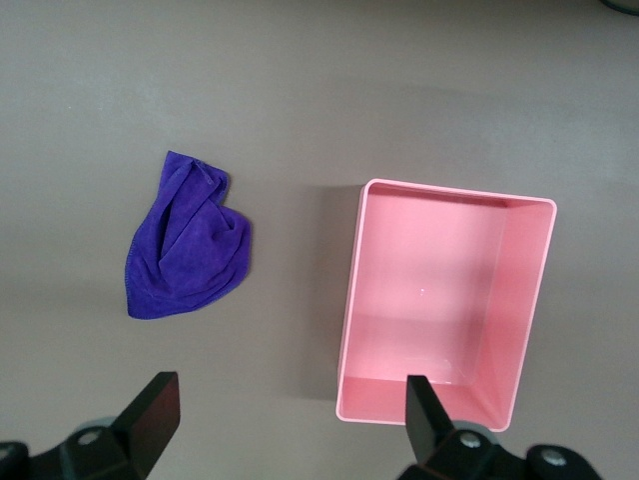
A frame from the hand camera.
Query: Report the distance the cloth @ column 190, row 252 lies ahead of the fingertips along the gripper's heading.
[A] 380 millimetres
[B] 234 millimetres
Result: [A]
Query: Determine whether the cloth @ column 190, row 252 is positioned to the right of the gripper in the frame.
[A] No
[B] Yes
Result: [A]
